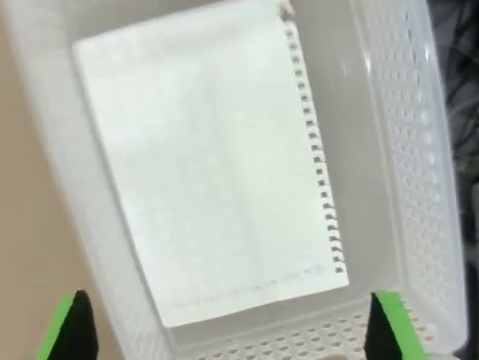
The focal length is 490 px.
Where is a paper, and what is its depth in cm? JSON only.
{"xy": [197, 92], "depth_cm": 30.6}
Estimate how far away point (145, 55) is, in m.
0.30
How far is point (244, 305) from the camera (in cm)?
34.3
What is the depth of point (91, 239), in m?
0.25
